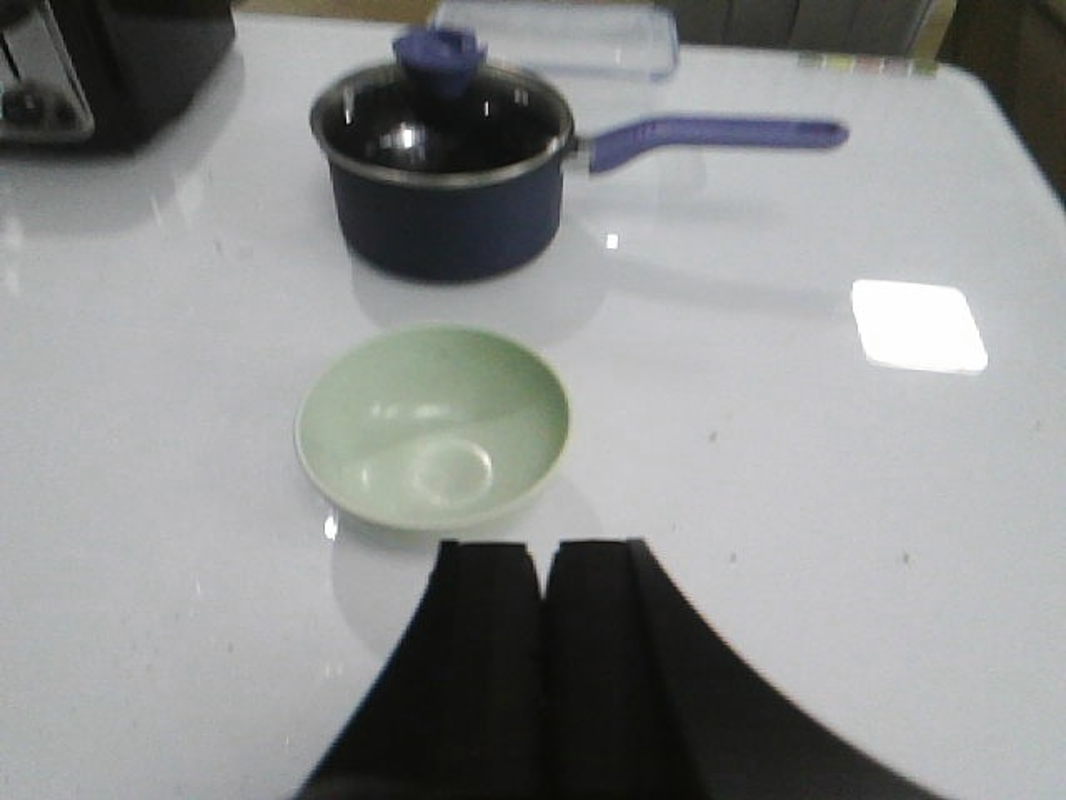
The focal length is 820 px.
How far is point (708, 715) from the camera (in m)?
0.077
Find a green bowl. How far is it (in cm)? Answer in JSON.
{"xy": [435, 429], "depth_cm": 47.0}
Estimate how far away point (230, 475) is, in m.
0.440
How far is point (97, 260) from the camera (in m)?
0.560
